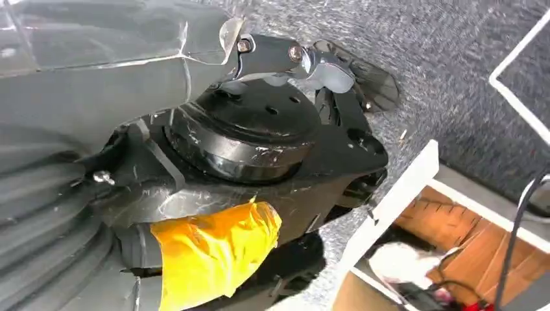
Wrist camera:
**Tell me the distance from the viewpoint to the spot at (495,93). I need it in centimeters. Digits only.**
56.2

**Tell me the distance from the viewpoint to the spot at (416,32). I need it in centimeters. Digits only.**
59.2

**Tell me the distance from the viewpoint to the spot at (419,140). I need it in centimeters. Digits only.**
67.8

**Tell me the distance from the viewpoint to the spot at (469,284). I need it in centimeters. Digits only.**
67.5

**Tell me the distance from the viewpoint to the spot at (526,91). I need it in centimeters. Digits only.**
53.5

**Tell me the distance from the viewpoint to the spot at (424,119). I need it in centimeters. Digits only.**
65.3

